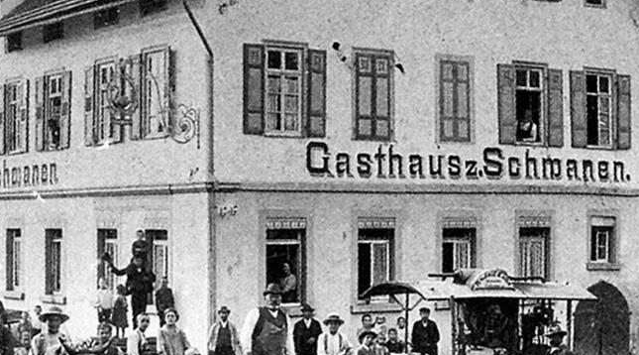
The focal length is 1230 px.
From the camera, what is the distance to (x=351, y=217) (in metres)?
9.50

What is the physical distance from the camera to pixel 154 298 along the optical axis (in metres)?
9.45

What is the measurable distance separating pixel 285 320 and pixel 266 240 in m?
0.79

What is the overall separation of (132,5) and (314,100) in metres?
1.66

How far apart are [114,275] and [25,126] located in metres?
1.42

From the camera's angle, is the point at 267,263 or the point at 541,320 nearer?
the point at 267,263

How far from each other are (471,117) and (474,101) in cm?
17

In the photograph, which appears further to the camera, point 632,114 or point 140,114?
point 632,114

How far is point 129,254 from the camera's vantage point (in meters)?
9.29

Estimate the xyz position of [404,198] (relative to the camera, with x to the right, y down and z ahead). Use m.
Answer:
(0.68, 0.17, 9.88)

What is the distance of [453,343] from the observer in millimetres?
10768

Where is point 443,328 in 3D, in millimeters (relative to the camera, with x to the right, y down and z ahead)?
(1042, 1275, 10429)

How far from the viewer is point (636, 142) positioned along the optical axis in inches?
444

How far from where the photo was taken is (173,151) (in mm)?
9229

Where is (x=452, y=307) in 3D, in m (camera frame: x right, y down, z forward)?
(1.09, 1.07, 10.18)

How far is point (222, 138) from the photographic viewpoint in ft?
30.3

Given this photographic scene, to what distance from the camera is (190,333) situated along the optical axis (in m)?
9.23

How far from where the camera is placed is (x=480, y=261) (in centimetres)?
991

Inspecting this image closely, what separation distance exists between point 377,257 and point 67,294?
2514 mm

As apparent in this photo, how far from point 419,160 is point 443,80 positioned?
2.33ft

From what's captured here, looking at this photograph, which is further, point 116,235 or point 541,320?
point 541,320
